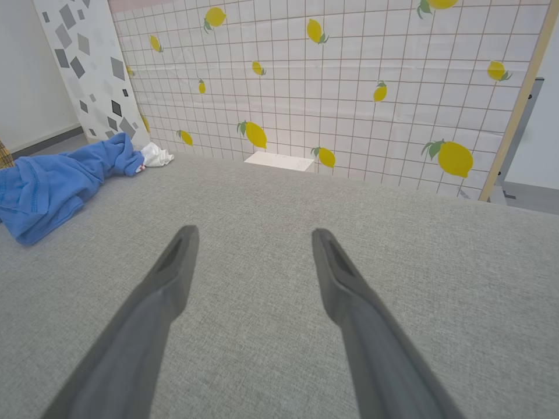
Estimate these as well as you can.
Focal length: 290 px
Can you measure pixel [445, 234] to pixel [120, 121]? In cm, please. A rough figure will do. 141
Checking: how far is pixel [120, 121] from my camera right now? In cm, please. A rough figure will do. 128
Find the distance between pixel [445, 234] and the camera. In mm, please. 287
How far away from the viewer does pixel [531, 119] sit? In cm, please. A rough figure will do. 81
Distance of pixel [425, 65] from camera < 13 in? no
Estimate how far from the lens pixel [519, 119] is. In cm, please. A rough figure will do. 68
